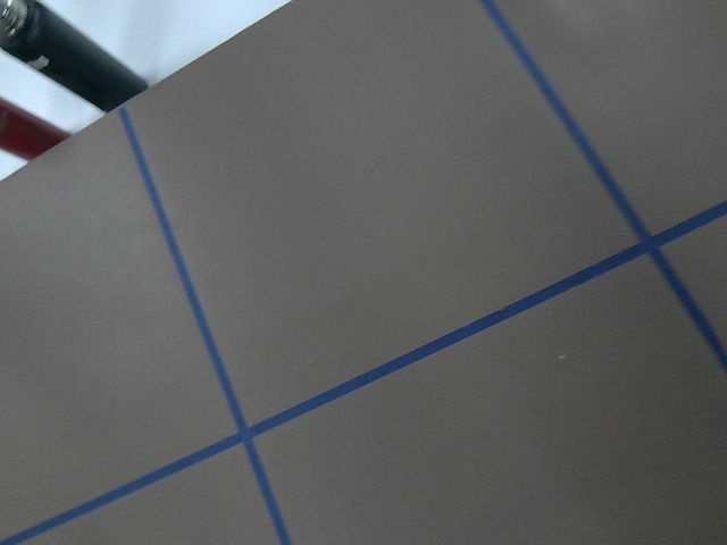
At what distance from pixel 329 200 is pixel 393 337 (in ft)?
0.461

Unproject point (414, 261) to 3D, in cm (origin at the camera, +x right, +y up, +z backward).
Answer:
(4.4, 1.2, -46.3)

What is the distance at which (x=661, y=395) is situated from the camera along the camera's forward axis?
1.310 feet

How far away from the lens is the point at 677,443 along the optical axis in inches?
15.47

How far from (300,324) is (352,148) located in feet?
0.559

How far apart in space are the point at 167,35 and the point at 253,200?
10.23 inches

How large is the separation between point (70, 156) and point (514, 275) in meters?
0.484

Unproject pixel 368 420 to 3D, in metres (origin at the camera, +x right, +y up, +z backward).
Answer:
(0.004, -0.126, -0.457)

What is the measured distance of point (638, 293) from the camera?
1.349 feet

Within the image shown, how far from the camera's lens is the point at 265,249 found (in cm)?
50.3

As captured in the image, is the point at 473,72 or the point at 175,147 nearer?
the point at 473,72

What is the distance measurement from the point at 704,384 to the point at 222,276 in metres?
0.416

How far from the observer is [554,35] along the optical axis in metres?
0.455

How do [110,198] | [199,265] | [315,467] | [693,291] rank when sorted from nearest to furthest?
[693,291] → [315,467] → [199,265] → [110,198]

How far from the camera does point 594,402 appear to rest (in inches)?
16.22

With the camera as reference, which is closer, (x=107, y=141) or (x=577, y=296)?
(x=577, y=296)

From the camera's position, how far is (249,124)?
0.524 m

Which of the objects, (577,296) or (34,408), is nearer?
(577,296)

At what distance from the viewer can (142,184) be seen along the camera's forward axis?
0.548 m

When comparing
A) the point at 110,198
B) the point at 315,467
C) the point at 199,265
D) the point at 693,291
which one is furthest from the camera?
the point at 110,198

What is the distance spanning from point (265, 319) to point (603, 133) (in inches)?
13.20

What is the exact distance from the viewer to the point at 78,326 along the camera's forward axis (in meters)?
0.548

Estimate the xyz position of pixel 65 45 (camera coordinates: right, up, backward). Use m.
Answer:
(-0.312, 0.240, -0.549)
